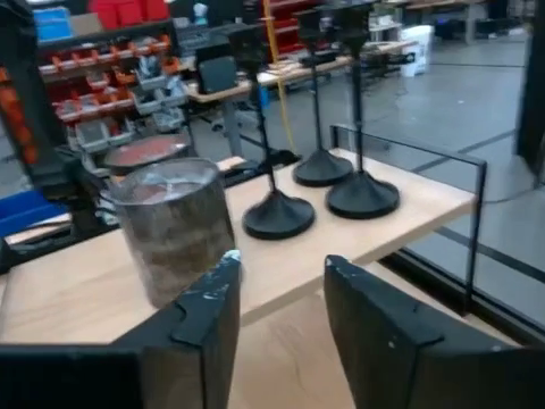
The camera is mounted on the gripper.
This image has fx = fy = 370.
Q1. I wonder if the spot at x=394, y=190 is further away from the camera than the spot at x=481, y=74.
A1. No

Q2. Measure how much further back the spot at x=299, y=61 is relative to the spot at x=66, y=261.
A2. 240 centimetres

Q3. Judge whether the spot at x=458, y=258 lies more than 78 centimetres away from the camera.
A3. Yes

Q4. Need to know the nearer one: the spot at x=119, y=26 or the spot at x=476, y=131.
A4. The spot at x=119, y=26

